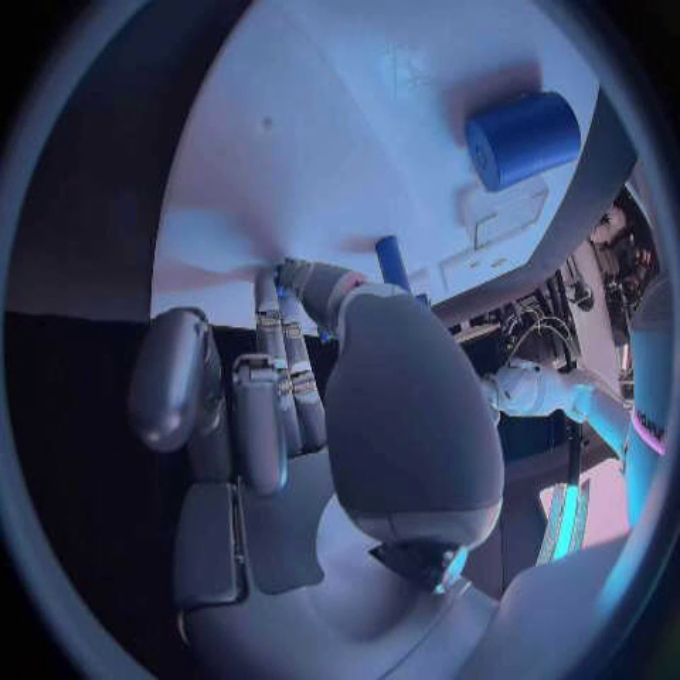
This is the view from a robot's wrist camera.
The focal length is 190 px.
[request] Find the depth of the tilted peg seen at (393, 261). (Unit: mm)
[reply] 117 millimetres
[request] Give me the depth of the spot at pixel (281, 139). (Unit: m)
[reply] 0.062 metres
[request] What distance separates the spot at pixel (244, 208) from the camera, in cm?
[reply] 8.6 centimetres
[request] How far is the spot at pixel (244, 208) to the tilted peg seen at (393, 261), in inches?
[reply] 3.6 inches
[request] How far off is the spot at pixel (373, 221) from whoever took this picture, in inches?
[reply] 4.7 inches
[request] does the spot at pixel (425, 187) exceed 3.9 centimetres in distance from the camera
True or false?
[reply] true
